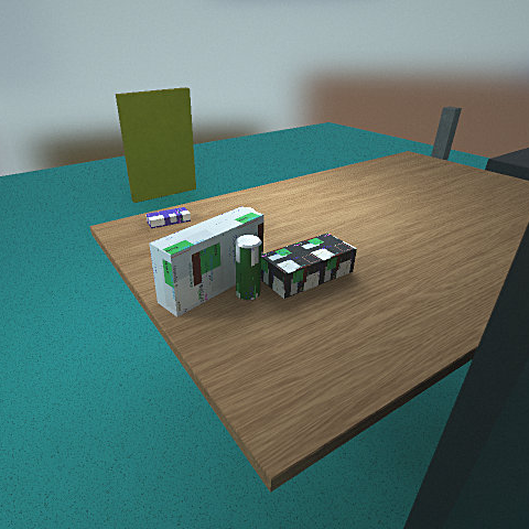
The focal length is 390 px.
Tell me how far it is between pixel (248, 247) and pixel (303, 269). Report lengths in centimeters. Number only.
14.2

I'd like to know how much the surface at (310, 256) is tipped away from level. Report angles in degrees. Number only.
0

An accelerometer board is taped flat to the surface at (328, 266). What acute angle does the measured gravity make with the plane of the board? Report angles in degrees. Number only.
0

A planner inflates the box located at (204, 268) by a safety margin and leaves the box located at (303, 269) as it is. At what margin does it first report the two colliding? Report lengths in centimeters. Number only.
1.9

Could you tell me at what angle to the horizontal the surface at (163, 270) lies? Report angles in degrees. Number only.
90

